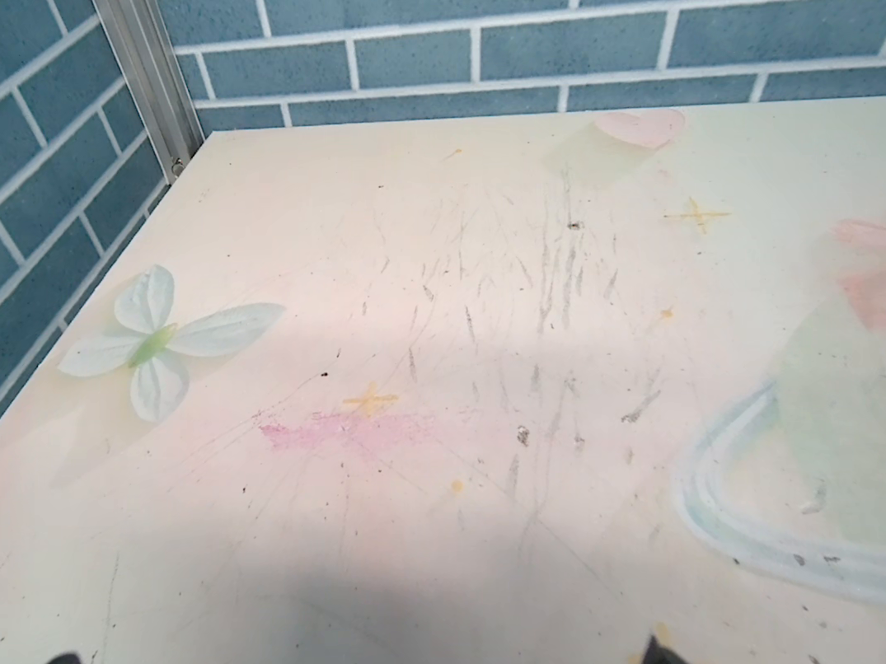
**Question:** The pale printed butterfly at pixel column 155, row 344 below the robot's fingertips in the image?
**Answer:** No.

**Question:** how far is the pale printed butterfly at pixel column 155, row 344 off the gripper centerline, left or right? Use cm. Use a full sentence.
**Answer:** The lateral move that lines the hand up with the pale printed butterfly at pixel column 155, row 344 is 10.7 centimeters left.

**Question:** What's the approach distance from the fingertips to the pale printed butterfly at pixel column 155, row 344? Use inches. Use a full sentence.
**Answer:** Depth-wise, along the approach, the pale printed butterfly at pixel column 155, row 344 lies in front of the fingers by 7.4 inches.

